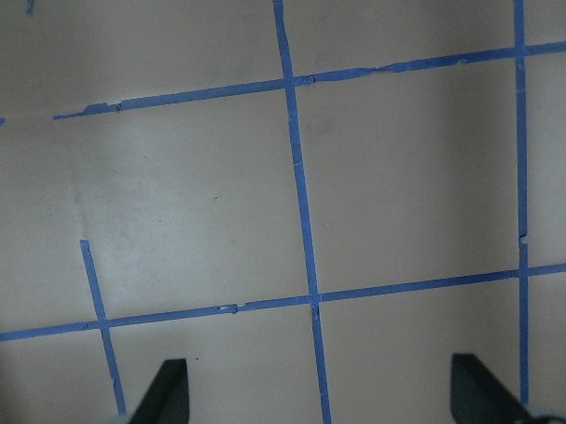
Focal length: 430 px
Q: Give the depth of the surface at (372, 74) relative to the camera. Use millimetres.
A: 443
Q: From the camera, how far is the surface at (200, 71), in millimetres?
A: 444
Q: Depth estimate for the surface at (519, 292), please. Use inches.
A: 19.4
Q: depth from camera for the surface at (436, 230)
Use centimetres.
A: 47.8
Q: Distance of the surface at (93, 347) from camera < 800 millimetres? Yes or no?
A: Yes
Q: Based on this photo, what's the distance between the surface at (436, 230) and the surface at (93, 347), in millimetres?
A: 419
